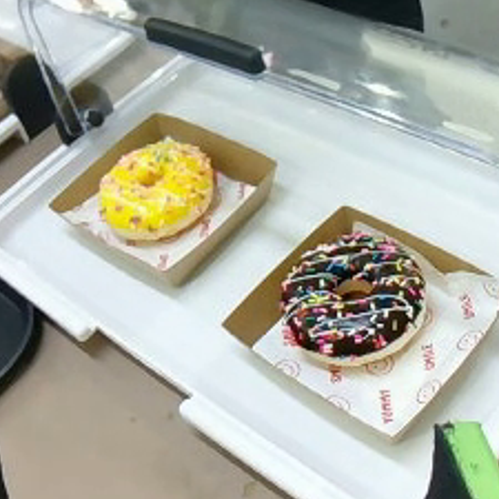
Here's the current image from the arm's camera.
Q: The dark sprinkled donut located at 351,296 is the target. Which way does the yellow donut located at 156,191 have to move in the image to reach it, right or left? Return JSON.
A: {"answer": "right"}
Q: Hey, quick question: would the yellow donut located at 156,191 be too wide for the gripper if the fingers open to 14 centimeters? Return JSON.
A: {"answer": false}
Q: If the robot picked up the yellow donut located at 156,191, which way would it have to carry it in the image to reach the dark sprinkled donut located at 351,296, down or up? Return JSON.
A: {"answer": "down"}
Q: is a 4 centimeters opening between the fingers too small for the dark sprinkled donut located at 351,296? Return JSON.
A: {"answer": true}
